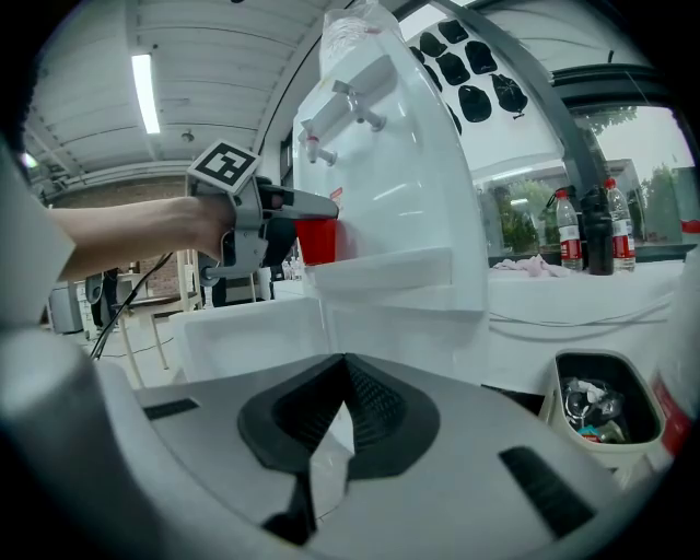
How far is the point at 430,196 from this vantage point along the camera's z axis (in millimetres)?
155

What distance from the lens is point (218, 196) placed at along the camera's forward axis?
145 mm

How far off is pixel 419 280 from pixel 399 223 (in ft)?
0.265

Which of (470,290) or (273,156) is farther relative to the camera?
(273,156)

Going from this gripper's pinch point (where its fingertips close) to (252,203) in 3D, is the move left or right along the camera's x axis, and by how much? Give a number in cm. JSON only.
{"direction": "left", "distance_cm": 9.4}

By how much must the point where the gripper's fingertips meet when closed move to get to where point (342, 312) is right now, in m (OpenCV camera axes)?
(-0.005, 0.016, 0.198)

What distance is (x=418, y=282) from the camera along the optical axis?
0.147 metres

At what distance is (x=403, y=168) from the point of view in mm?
176

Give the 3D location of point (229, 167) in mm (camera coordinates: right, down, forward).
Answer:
(-131, -118, 137)

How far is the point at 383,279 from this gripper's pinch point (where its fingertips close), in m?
0.090

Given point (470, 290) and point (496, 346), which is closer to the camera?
point (470, 290)

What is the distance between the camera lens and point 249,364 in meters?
0.288

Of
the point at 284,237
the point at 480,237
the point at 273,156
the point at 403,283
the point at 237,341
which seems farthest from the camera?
the point at 273,156

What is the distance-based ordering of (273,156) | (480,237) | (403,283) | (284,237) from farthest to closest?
(273,156) → (284,237) → (403,283) → (480,237)

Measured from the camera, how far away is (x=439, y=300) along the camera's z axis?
138 millimetres

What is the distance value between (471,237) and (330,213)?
170 millimetres

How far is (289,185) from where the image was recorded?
79.33 inches

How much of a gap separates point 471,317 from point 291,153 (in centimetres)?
292.7

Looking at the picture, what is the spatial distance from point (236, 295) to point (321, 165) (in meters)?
3.116

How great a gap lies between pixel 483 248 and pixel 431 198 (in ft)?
0.255

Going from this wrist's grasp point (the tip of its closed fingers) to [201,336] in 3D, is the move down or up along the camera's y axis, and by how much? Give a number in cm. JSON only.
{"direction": "down", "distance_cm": 6.5}

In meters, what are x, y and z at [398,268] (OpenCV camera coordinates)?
(0.047, -0.007, 0.154)

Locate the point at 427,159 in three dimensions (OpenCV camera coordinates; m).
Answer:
(0.085, -0.127, 0.148)

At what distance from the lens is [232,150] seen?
14.1 centimetres

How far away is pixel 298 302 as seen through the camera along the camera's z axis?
32.2cm

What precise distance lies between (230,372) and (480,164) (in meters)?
1.092

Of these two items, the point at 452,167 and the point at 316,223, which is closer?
the point at 452,167
